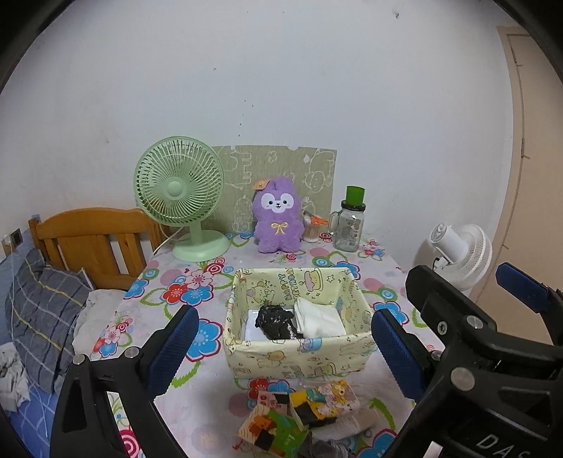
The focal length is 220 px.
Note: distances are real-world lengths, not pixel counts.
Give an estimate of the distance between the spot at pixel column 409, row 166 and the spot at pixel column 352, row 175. 23.7 centimeters.
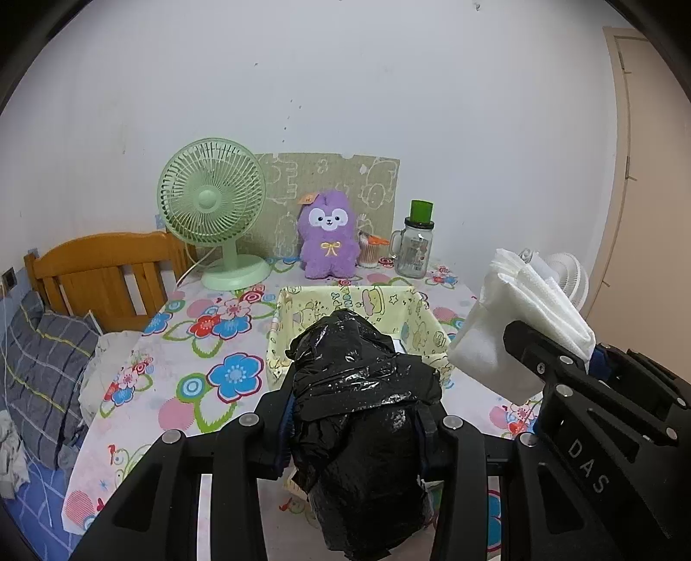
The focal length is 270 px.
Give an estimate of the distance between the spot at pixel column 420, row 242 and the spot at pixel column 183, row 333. 53.5 centimeters.
